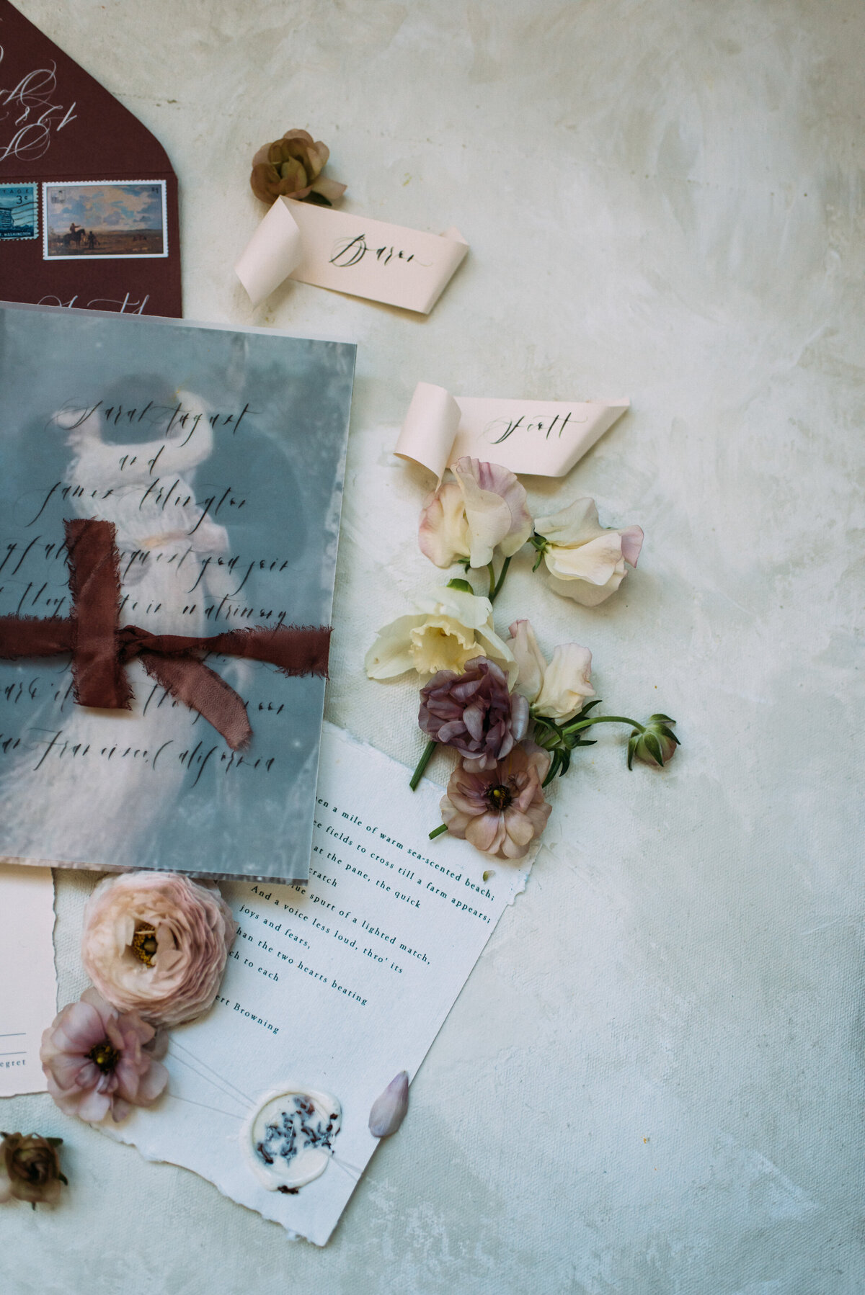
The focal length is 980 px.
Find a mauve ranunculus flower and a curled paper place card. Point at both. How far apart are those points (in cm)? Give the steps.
Mauve ranunculus flower: at (157, 944), depth ≈ 28.9 cm
Curled paper place card: at (503, 431), depth ≈ 32.7 cm
Offset across the image ≈ 19.2 cm
Depth offset = 32.7 − 28.9 = 3.8 cm
Distance = √(offset across the image² + depth offset²) = √(19.2² + 3.8²) = 19.6 cm
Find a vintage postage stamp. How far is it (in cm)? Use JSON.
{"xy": [104, 219], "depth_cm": 32.2}
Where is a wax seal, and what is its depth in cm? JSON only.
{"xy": [290, 1136], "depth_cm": 30.0}
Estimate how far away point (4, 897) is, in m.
0.304
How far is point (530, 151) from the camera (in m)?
0.339
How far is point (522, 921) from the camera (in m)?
0.314
